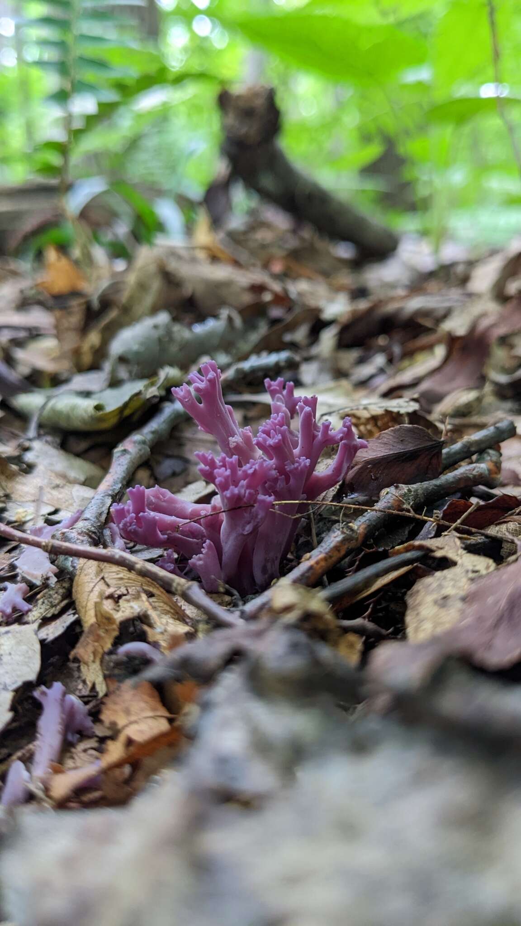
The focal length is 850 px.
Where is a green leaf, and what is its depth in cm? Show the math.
Pixel: (333, 44)
Edges: (220, 20), (423, 60)
Span in pixels = sqrt((423 - 220)^2 + (60 - 20)^2) = 207 px
Real span ≈ 14.0 cm
Depth = focal length * real span / span in pixels = 850 * 14.0 / 207 = 57.5 cm
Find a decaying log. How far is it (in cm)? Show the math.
Pixel: (283, 175)
Edges: (220, 106), (383, 257)
Span in pixels = sqrt((383 - 220)^2 + (257 - 106)^2) = 222 px
Real span ≈ 17.8 cm
Depth = focal length * real span / span in pixels = 850 * 17.8 / 222 = 68.2 cm
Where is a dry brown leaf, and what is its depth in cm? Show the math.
Pixel: (117, 607)
Edges: (82, 624), (173, 598)
Span in pixels = sqrt((173 - 82)^2 + (624 - 598)^2) = 95 px
Real span ≈ 2.4 cm
Depth = focal length * real span / span in pixels = 850 * 2.4 / 95 = 21.5 cm
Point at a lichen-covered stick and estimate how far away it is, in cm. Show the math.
Pixel: (379, 521)
Edges: (242, 611), (511, 422)
Span in pixels = sqrt((511 - 242)^2 + (611 - 422)^2) = 329 px
Real span ≈ 9.0 cm
Depth = focal length * real span / span in pixels = 850 * 9.0 / 329 = 23.3 cm
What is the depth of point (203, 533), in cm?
24.6
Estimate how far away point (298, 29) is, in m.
0.57
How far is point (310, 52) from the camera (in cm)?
59.1
